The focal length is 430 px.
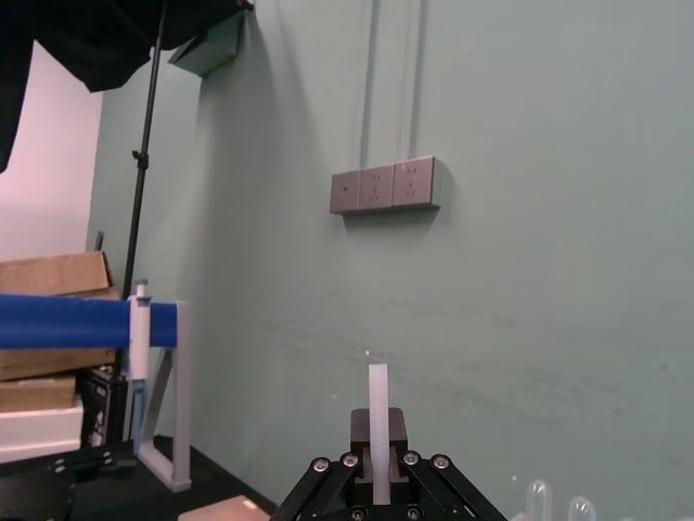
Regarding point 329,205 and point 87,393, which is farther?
point 87,393

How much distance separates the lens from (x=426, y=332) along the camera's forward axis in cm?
78.5

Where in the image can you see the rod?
[376, 418]

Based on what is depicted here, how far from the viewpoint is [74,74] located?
112.2 cm

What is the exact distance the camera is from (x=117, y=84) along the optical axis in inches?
46.84

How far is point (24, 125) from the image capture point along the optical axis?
2.241 metres

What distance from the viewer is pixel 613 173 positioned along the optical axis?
598mm

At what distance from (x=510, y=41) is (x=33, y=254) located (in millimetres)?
2559

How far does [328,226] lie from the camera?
99.8 cm

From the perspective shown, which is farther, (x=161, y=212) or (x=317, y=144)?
(x=161, y=212)

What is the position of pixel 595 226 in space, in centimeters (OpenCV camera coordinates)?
(34.9, -5.9, 60.6)

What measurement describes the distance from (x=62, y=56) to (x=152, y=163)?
0.727m

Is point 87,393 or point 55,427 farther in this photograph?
point 87,393

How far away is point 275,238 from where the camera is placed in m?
1.134

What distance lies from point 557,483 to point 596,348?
0.203 meters

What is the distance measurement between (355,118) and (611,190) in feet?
1.856

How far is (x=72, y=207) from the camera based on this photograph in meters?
2.389

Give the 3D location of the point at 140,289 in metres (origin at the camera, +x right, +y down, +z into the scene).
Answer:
(-0.310, 0.032, 0.625)
